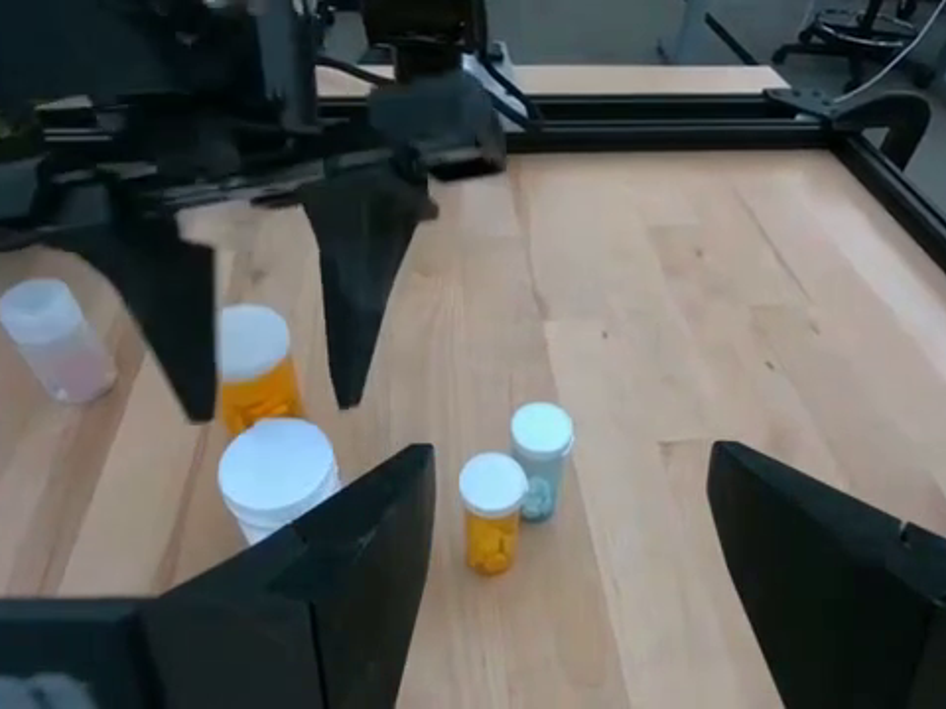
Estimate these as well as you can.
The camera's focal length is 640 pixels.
- Based on the photo, which is farther from the gripper's fingertips: the white-capped white labelled bottle at (48, 327) or the orange bottle at (259, 394)?
= white-capped white labelled bottle
- What vertical direction in the picture is the white-capped blue-banded bottle at (542, 436) from the white-capped white labelled bottle at (48, 327), up or down?
= down
- The orange bottle at (259, 394) is the target. Which way does the white-capped blue-banded bottle at (542, 436) have to move in the image to reach it, right or left?
= left
